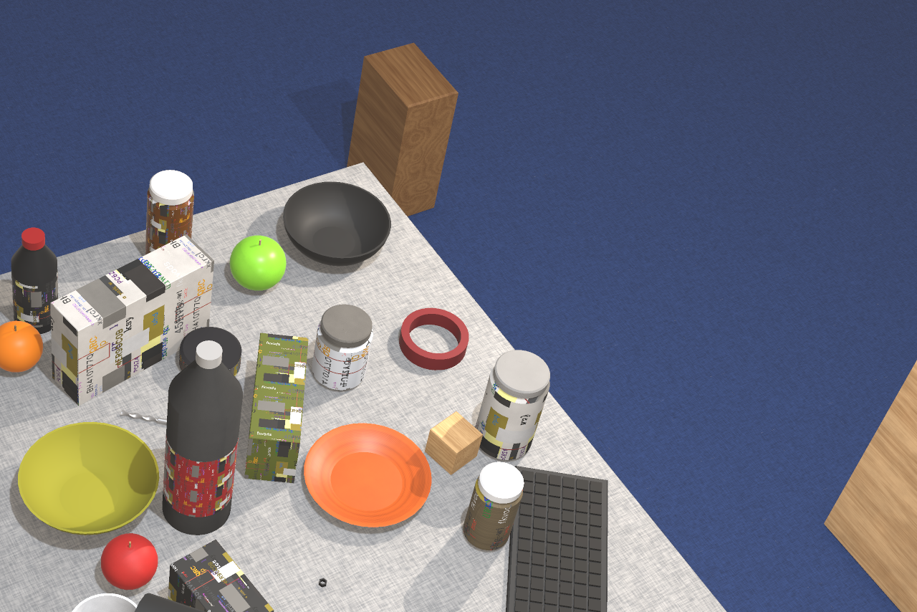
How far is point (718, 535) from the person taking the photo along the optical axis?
329.8cm

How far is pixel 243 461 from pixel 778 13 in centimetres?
289.2

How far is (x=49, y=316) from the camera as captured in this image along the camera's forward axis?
2234 mm

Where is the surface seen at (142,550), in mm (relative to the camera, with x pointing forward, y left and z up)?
(1971, 384, -297)

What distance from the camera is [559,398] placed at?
3.477m

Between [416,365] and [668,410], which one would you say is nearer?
[416,365]

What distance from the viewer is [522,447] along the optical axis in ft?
7.278

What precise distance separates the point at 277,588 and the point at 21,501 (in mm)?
346

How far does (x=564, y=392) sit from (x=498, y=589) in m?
1.423

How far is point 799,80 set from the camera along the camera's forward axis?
4388 mm

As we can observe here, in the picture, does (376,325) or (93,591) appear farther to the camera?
(376,325)

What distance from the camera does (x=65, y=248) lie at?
3535 mm

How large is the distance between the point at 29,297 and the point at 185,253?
0.219 m

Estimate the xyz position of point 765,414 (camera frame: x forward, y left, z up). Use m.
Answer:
(3.544, -0.671, -0.237)

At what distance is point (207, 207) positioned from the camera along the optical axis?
3691 mm

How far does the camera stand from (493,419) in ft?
7.149
